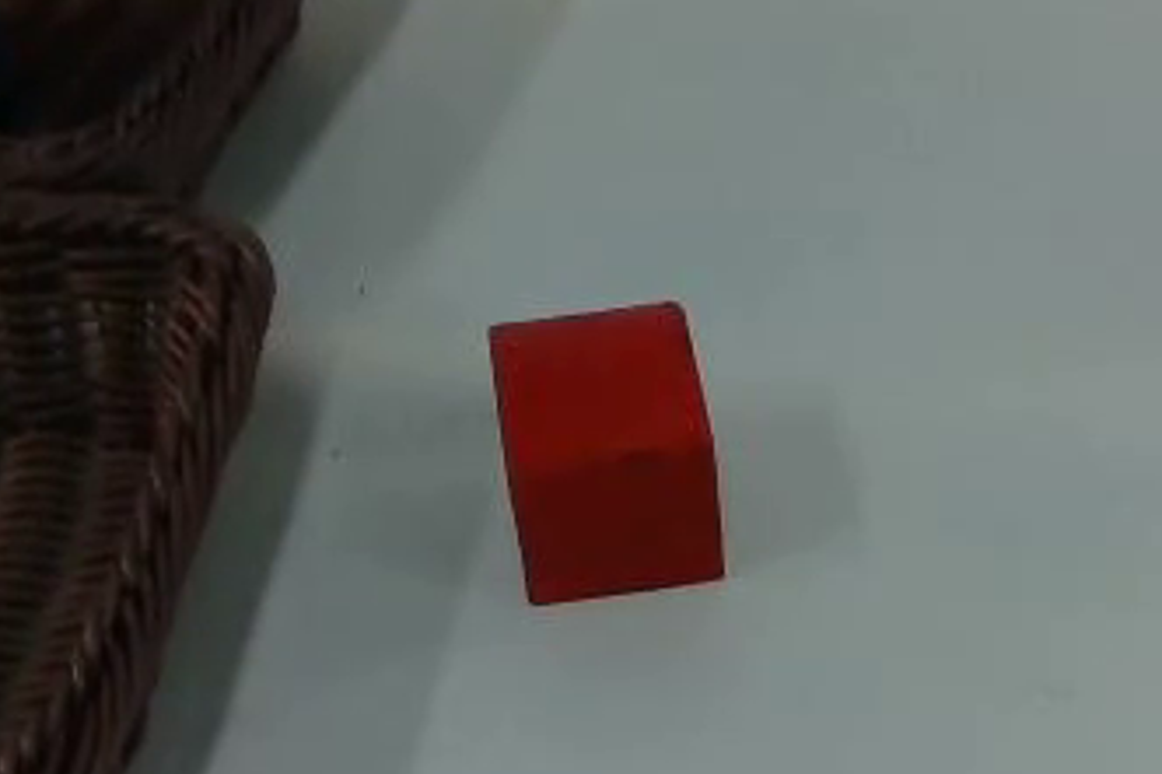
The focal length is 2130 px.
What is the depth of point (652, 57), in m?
0.661
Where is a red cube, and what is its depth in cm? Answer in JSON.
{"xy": [603, 450], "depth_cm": 47.8}
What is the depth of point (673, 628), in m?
0.509
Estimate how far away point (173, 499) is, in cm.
46.3
